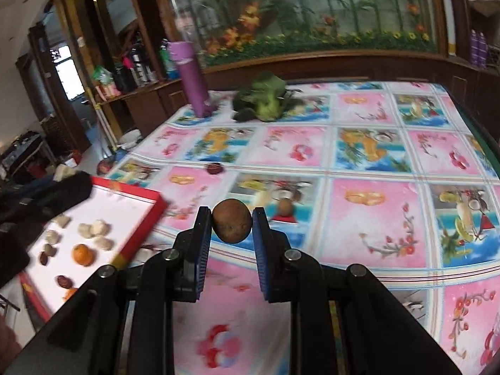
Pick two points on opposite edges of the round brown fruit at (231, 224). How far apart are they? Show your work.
True size: about 2.6 cm
Edge pixels: (230, 198), (233, 244)
Size in pixels = sqrt((233 - 230)^2 + (244 - 198)^2) = 46 px
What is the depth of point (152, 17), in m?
1.362
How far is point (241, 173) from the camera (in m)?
0.338
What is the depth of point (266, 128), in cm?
44.2
